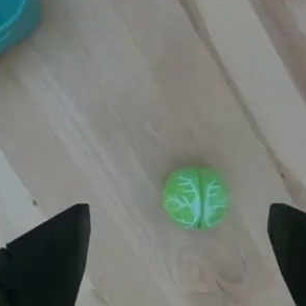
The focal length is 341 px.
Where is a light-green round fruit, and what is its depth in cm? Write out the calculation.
Position in the image: (195, 197)
Opposite edges: (163, 197), (229, 197)
Span in the image = 229 - 163 = 66 px
Actual span: about 4.9 cm
Distance from the camera = focal length * actual span / span in the image = 341 * 4.9 / 66 = 25.3 cm
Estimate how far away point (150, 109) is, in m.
0.28
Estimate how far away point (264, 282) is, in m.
0.30
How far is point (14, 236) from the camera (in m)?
0.29
